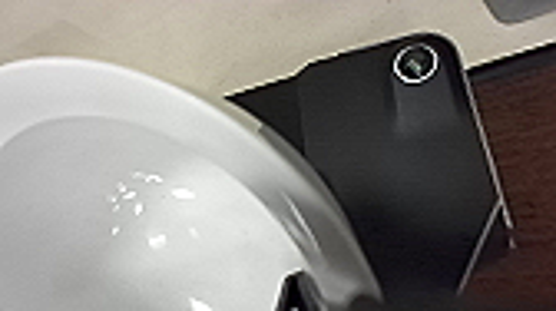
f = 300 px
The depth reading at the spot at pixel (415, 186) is 38.0 cm.
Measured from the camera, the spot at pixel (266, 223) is 15.6 cm away.
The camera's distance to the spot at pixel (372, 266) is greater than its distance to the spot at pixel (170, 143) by 21.7 cm.
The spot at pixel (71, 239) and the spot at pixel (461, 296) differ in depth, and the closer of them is the spot at pixel (71, 239).
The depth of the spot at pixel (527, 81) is 38.1 cm.
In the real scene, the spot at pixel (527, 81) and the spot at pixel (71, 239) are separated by 50.6 cm, point to point.
